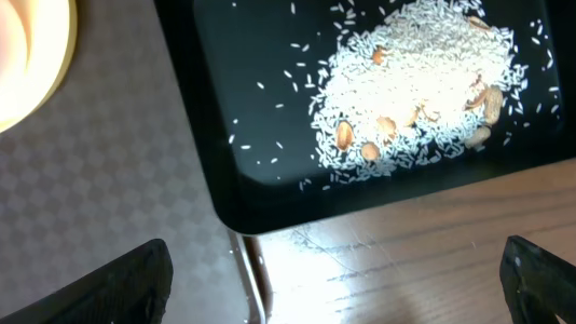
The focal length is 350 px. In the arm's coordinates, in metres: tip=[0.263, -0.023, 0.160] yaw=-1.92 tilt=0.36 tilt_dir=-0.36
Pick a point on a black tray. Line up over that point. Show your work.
Black tray: at (232, 52)
Going straight down, the gripper lands at: (328, 172)
Offset right in the picture ~ -0.071 m
Offset up in the picture ~ 0.089 m
Picture right, in the arm's axes = (cos(yaw), sin(yaw)) = (cos(-1.92), sin(-1.92)) = (-0.342, -0.940)
Picture up, in the arm's axes = (-sin(yaw), cos(yaw)) = (0.940, -0.342)
Move = offset right * picture right + offset up * picture up = -0.071 * (-0.342, -0.940) + 0.089 * (0.940, -0.342) = (0.108, 0.036) m
Goal = tip + move = (0.263, -0.023) + (0.108, 0.036) = (0.371, 0.013) m
Distance to move = sqrt(0.108**2 + 0.036**2) = 0.114 m
Lined up to begin with (within 0.02 m)? 0.114 >= 0.02, so no
